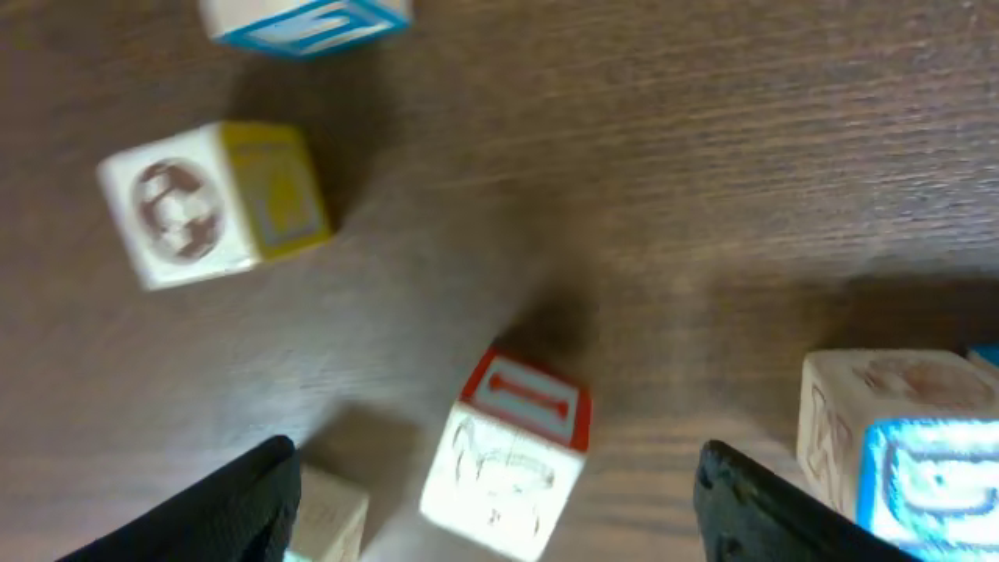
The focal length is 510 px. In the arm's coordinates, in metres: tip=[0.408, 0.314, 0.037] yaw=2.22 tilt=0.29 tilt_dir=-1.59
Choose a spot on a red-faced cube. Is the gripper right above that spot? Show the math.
Red-faced cube: pixel (529, 397)
Where the gripper would land: (504, 439)
Offset right in the picture ≈ 0.003 m
Offset up in the picture ≈ 0.003 m
Picture right, in the arm's axes = (cos(yaw), sin(yaw)) = (cos(2.22), sin(2.22)) = (-0.605, 0.797)
Picture up, in the arm's axes = (-sin(yaw), cos(yaw)) = (-0.797, -0.605)
Move = offset right × picture right + offset up × picture up = 0.003 × (-0.605, 0.797) + 0.003 × (-0.797, -0.605) = (-0.004, 0.001) m
Target = tip + move = (0.408, 0.314) + (-0.004, 0.001) = (0.404, 0.315) m
Distance to move = √((-0.004)² + 0.001²) = 0.004 m
Lined up (within 0.02 m)? 0.004 < 0.02, so yes
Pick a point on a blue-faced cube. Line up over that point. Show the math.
Blue-faced cube: pixel (913, 470)
Where the gripper would land: (504, 439)
Offset right in the picture ≈ 0.071 m
Offset up in the picture ≈ 0.005 m, ignoring height (the point only appears below the landing spot because of the viewpoint)
Picture right, in the arm's axes = (cos(yaw), sin(yaw)) = (cos(2.22), sin(2.22)) = (-0.605, 0.797)
Picture up, in the arm's axes = (-sin(yaw), cos(yaw)) = (-0.797, -0.605)
Move = offset right × picture right + offset up × picture up = 0.071 × (-0.605, 0.797) + 0.005 × (-0.797, -0.605) = (-0.047, 0.054) m
Target = tip + move = (0.408, 0.314) + (-0.047, 0.054) = (0.361, 0.368) m
Distance to move = √((-0.047)² + 0.054²) = 0.072 m
Lined up before the move (within 0.02 m)? 0.072 ≥ 0.02, so no
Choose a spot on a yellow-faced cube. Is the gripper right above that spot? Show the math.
Yellow-faced cube: pixel (211, 205)
Where the gripper would land: (504, 439)
Offset right in the picture ≈ -0.062 m
Offset up in the picture ≈ 0.046 m
Picture right, in the arm's axes = (cos(yaw), sin(yaw)) = (cos(2.22), sin(2.22)) = (-0.605, 0.797)
Picture up, in the arm's axes = (-sin(yaw), cos(yaw)) = (-0.797, -0.605)
Move = offset right × picture right + offset up × picture up = -0.062 × (-0.605, 0.797) + 0.046 × (-0.797, -0.605) = (0.001, -0.077) m
Target = tip + move = (0.408, 0.314) + (0.001, -0.077) = (0.409, 0.237) m
Distance to move = √(0.001² + (-0.077)²) = 0.077 m
Lined up (within 0.02 m)? 0.077 ≥ 0.02, so no
